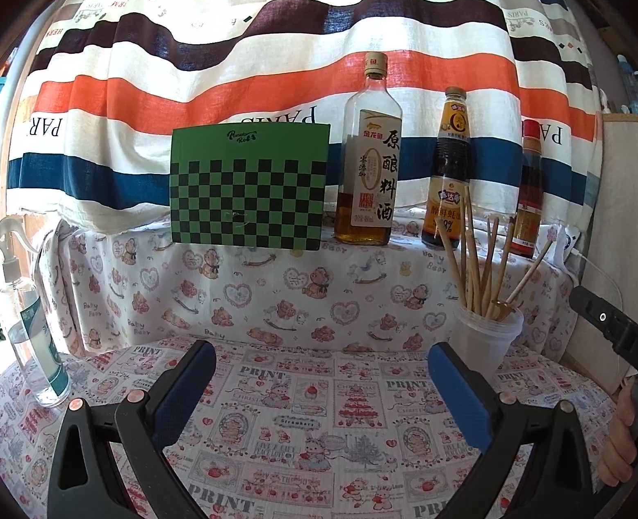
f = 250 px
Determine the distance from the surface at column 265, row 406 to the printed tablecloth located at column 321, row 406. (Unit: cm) 5.8
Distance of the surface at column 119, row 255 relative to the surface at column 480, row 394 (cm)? 40.7
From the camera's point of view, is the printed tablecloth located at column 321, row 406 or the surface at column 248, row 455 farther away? printed tablecloth located at column 321, row 406
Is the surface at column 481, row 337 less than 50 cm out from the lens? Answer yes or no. yes
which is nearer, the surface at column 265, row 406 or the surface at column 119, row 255 surface at column 265, row 406
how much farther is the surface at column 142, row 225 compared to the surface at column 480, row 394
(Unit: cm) 24.9
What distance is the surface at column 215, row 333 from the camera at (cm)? 31.3
